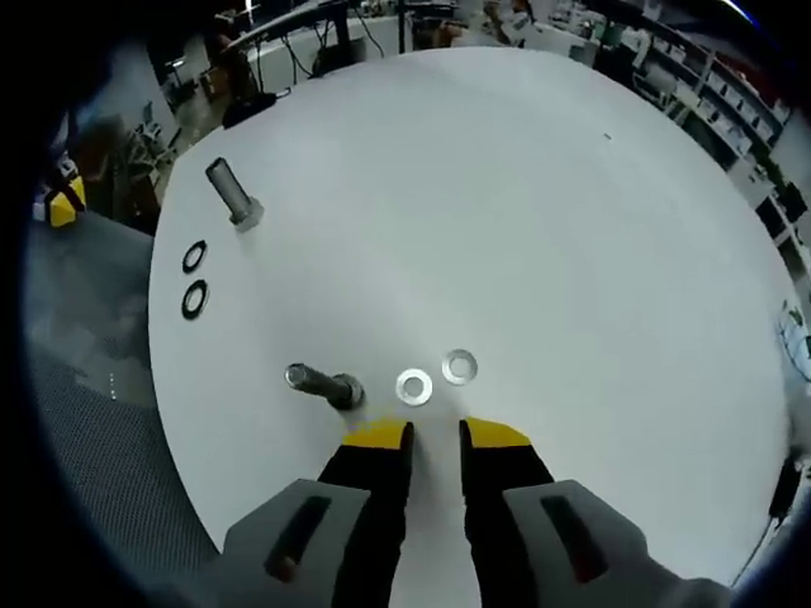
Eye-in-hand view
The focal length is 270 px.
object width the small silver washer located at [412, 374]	0.02m
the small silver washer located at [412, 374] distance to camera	0.14m
